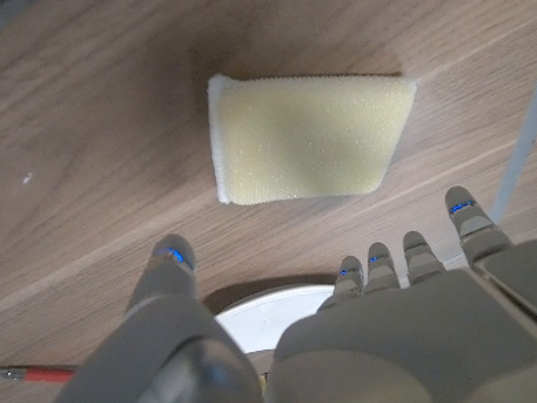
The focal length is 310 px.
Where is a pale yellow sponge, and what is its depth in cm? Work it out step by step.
Location: (306, 131)
Edge pixels: (211, 140), (397, 140)
Size in pixels = 397 - 211 = 186 px
Physical size ~ 10.4 cm
Distance from the camera = focal length * physical size / size in pixels = 310 * 10.4 / 186 = 17.3 cm
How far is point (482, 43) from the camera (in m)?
0.17
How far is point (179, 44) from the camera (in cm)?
12.5
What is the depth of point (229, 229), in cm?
23.5
